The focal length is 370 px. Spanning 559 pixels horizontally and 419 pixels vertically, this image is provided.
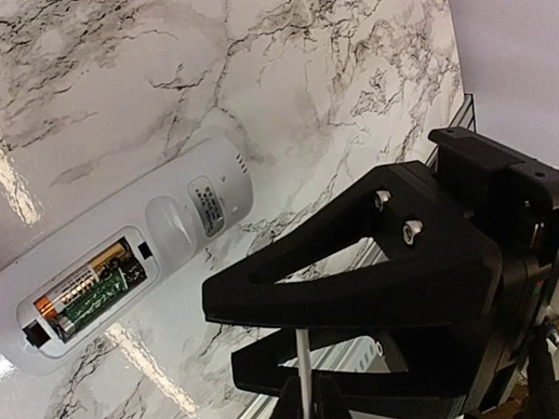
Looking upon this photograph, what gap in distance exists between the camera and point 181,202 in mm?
152

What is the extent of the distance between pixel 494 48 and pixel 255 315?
0.57m

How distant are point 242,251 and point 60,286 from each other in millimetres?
111

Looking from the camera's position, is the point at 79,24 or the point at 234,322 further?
the point at 79,24

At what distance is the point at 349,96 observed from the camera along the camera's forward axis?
0.892 ft

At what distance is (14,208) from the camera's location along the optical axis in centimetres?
11.7

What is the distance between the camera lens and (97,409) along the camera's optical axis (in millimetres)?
148

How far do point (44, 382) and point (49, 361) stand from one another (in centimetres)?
2.9

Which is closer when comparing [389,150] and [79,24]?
[79,24]

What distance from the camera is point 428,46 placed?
385 mm

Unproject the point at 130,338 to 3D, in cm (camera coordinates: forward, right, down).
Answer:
(16.1, -7.3, 6.3)

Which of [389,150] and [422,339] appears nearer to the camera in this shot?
[422,339]

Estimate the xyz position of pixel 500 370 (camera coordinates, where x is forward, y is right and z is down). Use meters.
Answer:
(0.104, 0.077, 0.058)

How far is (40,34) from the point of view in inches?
4.43

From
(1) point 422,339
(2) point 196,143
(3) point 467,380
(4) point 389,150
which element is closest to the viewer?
(3) point 467,380

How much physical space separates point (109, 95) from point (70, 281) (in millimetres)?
78

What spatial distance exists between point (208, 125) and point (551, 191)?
0.15m

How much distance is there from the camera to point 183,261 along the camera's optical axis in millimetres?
157

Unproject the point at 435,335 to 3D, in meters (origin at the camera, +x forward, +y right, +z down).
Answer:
(0.118, 0.056, 0.046)

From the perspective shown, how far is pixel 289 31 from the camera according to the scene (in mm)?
213

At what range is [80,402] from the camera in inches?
5.56

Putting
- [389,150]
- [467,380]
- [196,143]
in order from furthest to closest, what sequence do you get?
[389,150] > [196,143] > [467,380]

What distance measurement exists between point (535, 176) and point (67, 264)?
6.08 inches
